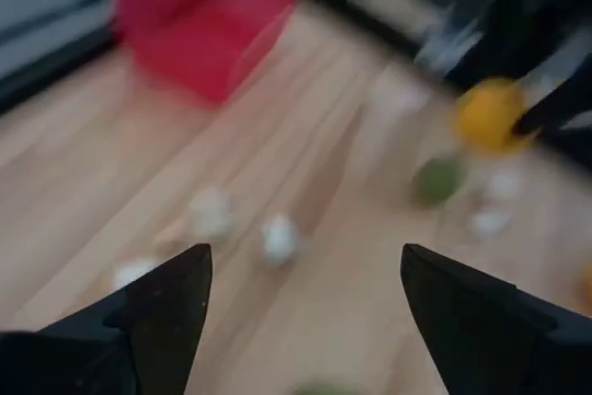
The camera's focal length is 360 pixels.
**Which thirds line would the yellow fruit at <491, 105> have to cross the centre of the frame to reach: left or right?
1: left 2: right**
1

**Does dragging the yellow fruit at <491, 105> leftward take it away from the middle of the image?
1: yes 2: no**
2

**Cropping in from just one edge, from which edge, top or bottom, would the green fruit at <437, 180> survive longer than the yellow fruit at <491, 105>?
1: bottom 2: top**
2

